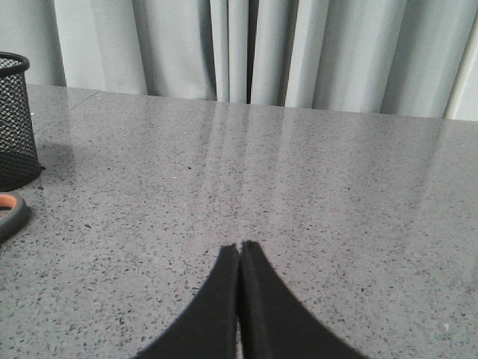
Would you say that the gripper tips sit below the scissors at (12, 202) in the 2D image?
Yes.
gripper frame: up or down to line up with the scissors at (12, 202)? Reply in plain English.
To aim directly at the scissors at (12, 202), the end effector must shift, in its own frame, down.
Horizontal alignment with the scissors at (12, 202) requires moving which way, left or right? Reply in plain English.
Relative to the end effector, the scissors at (12, 202) falls on the left.
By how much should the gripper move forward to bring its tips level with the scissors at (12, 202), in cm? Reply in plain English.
Depth-wise, along the approach, the scissors at (12, 202) lies in front of the fingers by 14.6 centimeters.
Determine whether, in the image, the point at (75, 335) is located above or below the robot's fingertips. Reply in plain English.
In the image, the point at (75, 335) is below the robot's fingertips.
